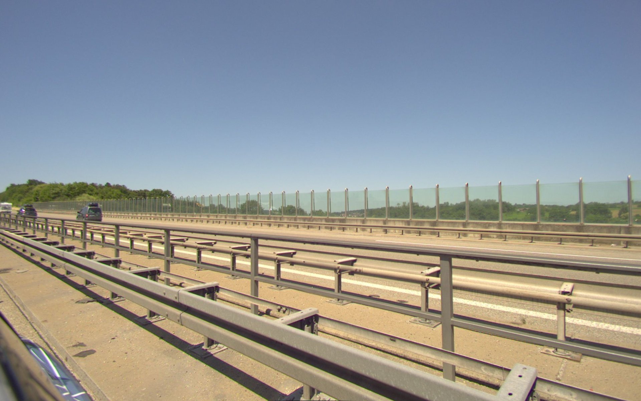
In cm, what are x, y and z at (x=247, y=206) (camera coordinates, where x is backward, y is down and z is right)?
(-3794, 74, -779)

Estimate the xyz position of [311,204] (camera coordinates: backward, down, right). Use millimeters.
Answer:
(-31254, 435, -382)

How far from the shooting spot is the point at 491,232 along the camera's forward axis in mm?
19915

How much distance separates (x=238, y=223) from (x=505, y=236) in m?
25.9

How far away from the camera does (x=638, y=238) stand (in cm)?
1575

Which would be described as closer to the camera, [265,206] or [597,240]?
[597,240]

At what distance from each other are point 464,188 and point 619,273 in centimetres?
1371

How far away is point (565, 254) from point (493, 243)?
5539mm

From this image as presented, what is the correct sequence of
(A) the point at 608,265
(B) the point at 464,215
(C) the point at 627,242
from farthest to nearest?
(B) the point at 464,215
(C) the point at 627,242
(A) the point at 608,265

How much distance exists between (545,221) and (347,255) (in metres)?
14.3

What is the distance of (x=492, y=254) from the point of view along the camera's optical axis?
1292cm

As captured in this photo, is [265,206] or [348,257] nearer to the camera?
[348,257]

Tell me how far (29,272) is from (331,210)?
24.3 metres

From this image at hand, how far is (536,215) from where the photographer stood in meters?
19.5

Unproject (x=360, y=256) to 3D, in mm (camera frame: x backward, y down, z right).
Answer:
(-11506, 1918, 1564)

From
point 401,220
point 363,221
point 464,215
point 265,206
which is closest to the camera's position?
point 464,215

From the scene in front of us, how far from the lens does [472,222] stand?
21.8 metres

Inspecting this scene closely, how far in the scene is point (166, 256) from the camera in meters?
9.91

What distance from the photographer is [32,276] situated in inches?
264

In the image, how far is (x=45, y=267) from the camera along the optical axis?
24.4 feet

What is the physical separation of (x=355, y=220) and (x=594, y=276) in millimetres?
19813

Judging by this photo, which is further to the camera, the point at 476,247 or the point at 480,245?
the point at 480,245

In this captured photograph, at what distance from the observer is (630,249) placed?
51.1 ft
